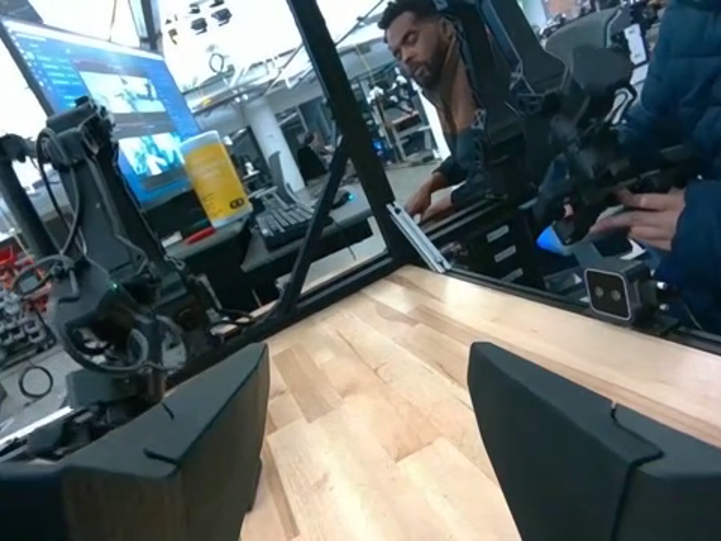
which one closer to camera, the spot at (266, 68) or the table at (654, 349)? The table at (654, 349).
which one closer to camera, the spot at (340, 344) or the spot at (364, 517)? The spot at (364, 517).
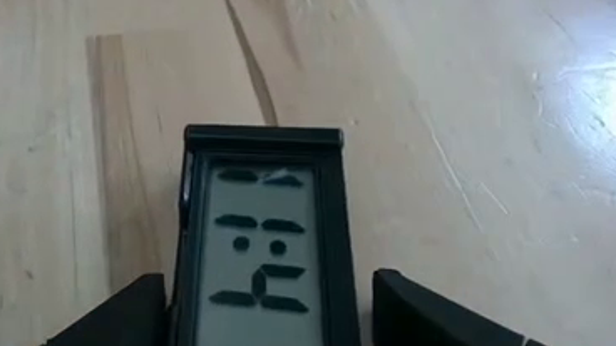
which one closer to camera, the spot at (506, 39) or the grey segment display at (263, 271)? The grey segment display at (263, 271).
which one closer to camera, the spot at (437, 321) or the spot at (169, 196)? The spot at (437, 321).
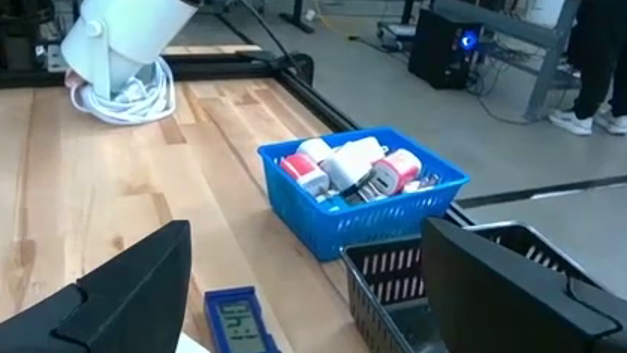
which one closer to camera, the blue card at (238, 334) or the spot at (527, 148)? The blue card at (238, 334).
which one closer to camera, the spot at (368, 296) or the spot at (452, 217)? The spot at (368, 296).
